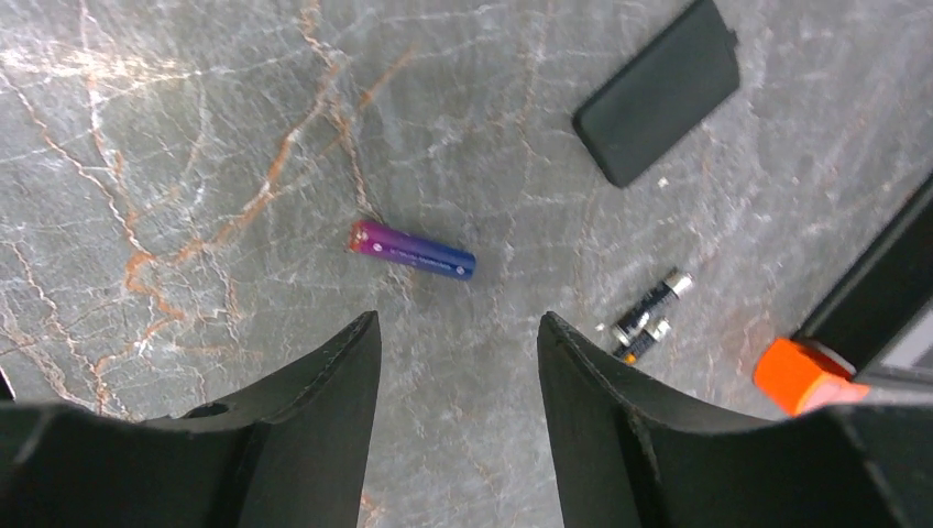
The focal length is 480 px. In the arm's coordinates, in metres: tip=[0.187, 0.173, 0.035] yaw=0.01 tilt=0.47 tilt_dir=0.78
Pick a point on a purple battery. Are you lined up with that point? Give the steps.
Purple battery: pixel (377, 241)
Going straight down, the gripper lands at: (436, 279)
Error right in the picture ≈ -0.019 m
Error up in the picture ≈ 0.019 m
Picture right, in the arm's axes = (cos(yaw), sin(yaw)) = (cos(0.01), sin(0.01)) = (1.000, 0.010)
Picture up, in the arm's axes = (-sin(yaw), cos(yaw)) = (-0.010, 1.000)
Move = error right × picture right + error up × picture up = -0.019 × (1.000, 0.010) + 0.019 × (-0.010, 1.000) = (-0.019, 0.019) m
New position = tip + move = (0.187, 0.173) + (-0.019, 0.019) = (0.168, 0.192) m
Distance to move = √((-0.019)² + 0.019²) = 0.027 m
Lined up (within 0.02 m)? 0.027 ≥ 0.02, so no
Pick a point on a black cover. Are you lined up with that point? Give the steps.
Black cover: pixel (678, 77)
Going straight down, the gripper lands at: (436, 279)
Error right in the picture ≈ 0.086 m
Error up in the picture ≈ 0.062 m
Picture right, in the arm's axes = (cos(yaw), sin(yaw)) = (cos(0.01), sin(0.01)) = (1.000, 0.010)
Picture up, in the arm's axes = (-sin(yaw), cos(yaw)) = (-0.010, 1.000)
Move = error right × picture right + error up × picture up = 0.086 × (1.000, 0.010) + 0.062 × (-0.010, 1.000) = (0.085, 0.063) m
New position = tip + move = (0.187, 0.173) + (0.085, 0.063) = (0.272, 0.236) m
Distance to move = √(0.085² + 0.063²) = 0.106 m
Lined up (within 0.02 m)? 0.106 ≥ 0.02, so no
